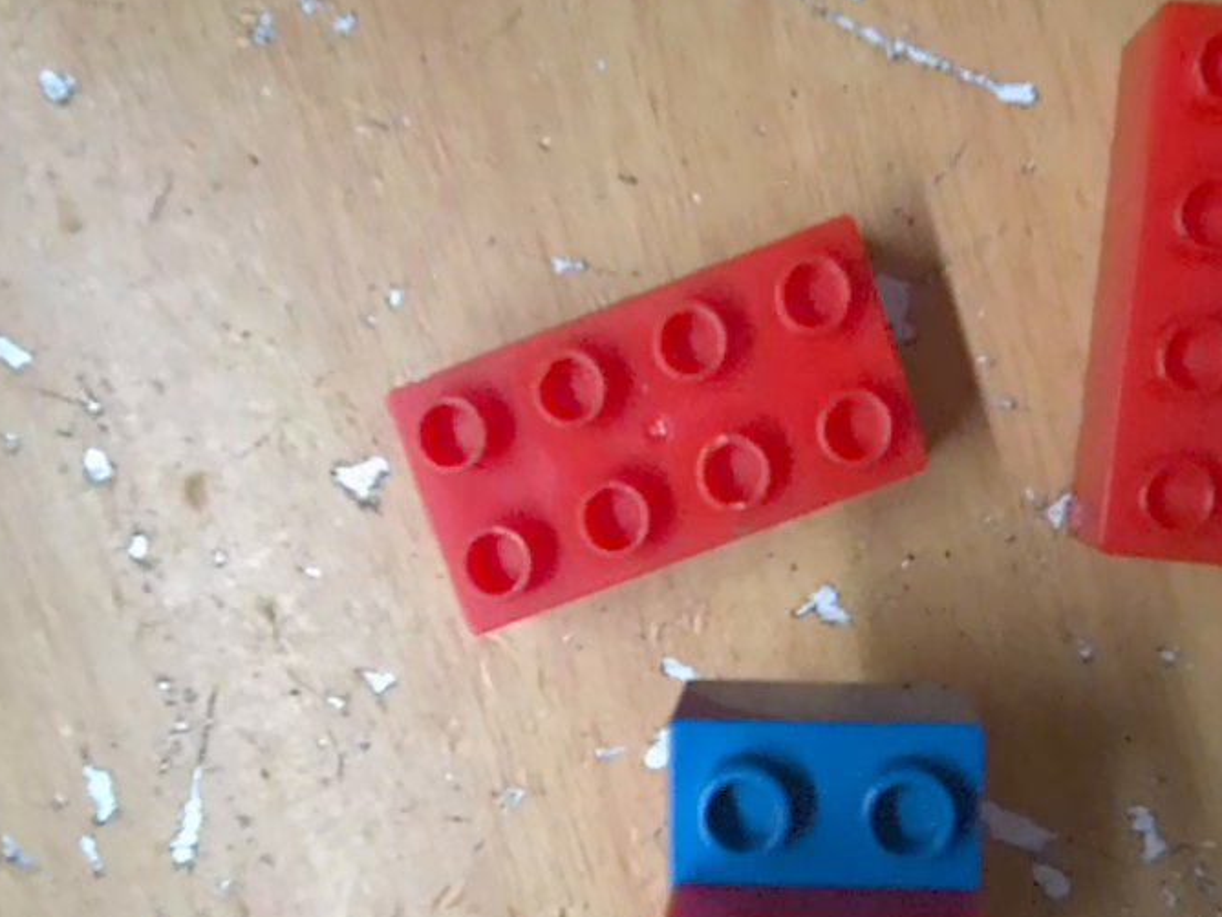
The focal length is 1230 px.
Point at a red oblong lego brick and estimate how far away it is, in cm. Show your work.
Pixel: (696, 412)
Endpoints: (427, 511), (891, 341)
Apparent size = √((891 − 427)² + (511 − 341)²) = 494 px
Actual size ≈ 6.2 cm
Depth = focal length × actual size / apparent size = 1230 × 6.2 / 494 = 15.4 cm
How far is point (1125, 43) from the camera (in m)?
0.162
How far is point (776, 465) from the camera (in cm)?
15.3
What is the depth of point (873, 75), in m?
0.167
